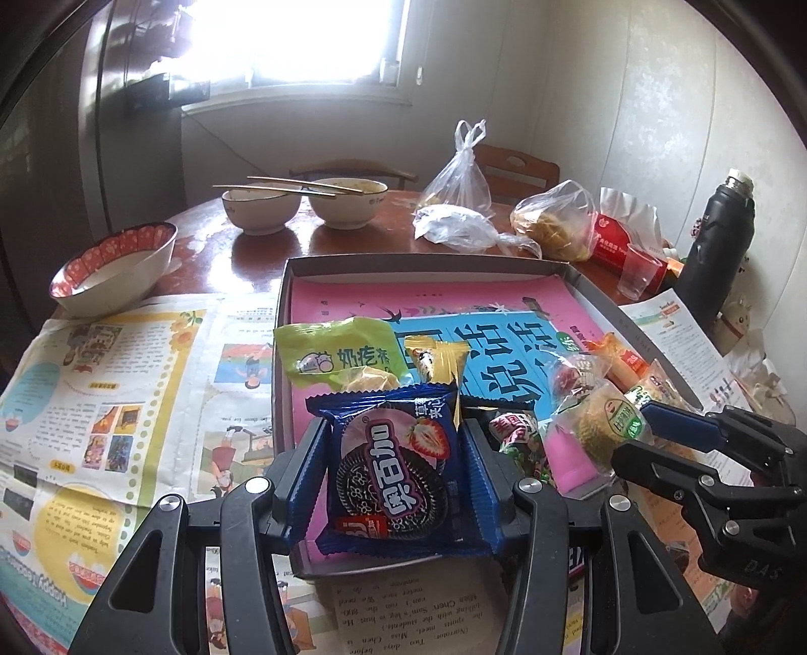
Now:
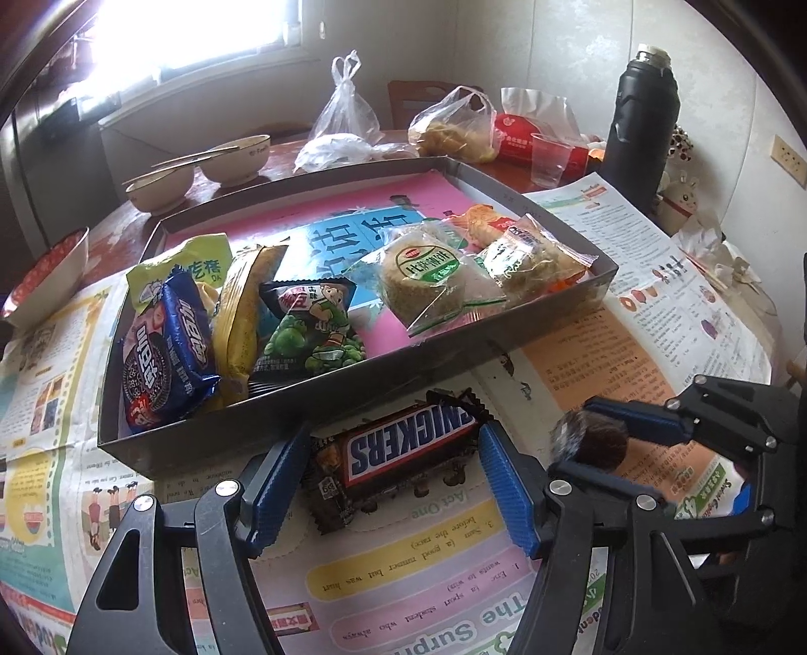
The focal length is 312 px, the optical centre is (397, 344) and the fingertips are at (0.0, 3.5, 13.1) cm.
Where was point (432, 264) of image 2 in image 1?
[625, 420]
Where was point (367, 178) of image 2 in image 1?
[500, 271]
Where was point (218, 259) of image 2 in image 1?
[387, 348]
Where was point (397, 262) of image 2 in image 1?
[606, 415]
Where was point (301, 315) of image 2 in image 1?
[521, 448]
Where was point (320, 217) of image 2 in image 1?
[465, 308]
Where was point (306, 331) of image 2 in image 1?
[524, 463]
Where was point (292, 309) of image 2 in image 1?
[513, 441]
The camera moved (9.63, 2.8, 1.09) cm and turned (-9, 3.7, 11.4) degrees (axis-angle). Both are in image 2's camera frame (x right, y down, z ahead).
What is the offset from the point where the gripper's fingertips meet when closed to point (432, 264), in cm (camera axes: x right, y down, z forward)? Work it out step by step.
Same point in image 1: (625, 420)
Lens distortion: too large to triangulate
Depth by eye ≈ 12.4 cm
Right of the camera = (x - centre x) * depth / focal length = (432 - 397) * 12.4 / 312 = 1.4 cm
Down from the camera = (y - centre y) * depth / focal length = (264 - 344) * 12.4 / 312 = -3.2 cm
Offset = (right, down, depth) - fingertips = (1.4, -3.2, 12.4) - (0.0, 3.5, 13.1) = (1.4, -6.7, -0.7) cm
Between the fingers? no
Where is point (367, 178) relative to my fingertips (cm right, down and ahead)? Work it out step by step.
Same point in image 1: (500, 271)
Lens distortion: too large to triangulate
Depth by eye ≈ 28.0 cm
Right of the camera ≈ -3.0 cm
Down from the camera ≈ -16.7 cm
Offset = (right, down, depth) - fingertips = (-3.0, -16.7, 28.0) - (0.0, 3.5, 13.1) = (-3.0, -20.2, 14.9) cm
Between the fingers? no
